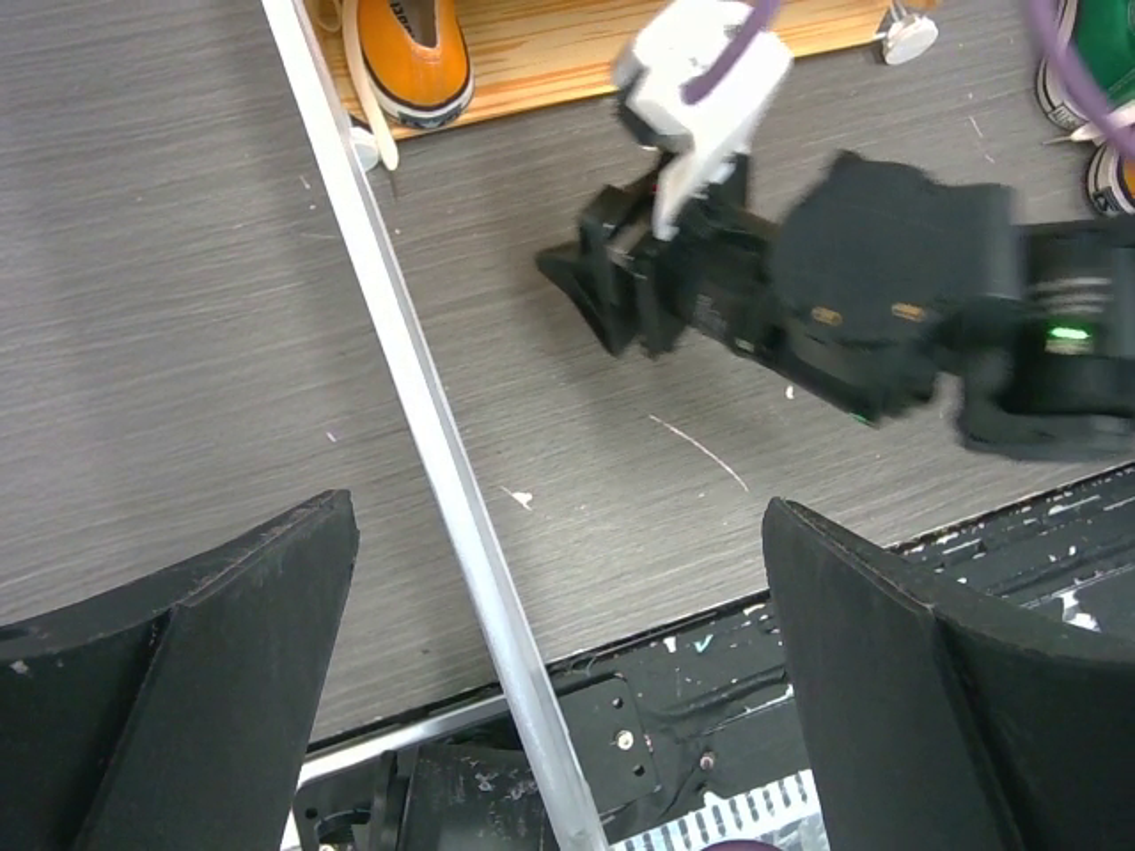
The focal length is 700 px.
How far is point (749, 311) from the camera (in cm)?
28.7
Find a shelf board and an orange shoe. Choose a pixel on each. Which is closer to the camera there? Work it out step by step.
Shelf board: pixel (541, 54), depth ~ 46.0 cm
Orange shoe: pixel (412, 43), depth ~ 38.1 cm
Compare the depths: 38.1 < 46.0
Closer: orange shoe
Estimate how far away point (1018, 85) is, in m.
0.519
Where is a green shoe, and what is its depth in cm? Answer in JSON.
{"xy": [1102, 36], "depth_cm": 48.3}
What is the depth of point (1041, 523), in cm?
46.6
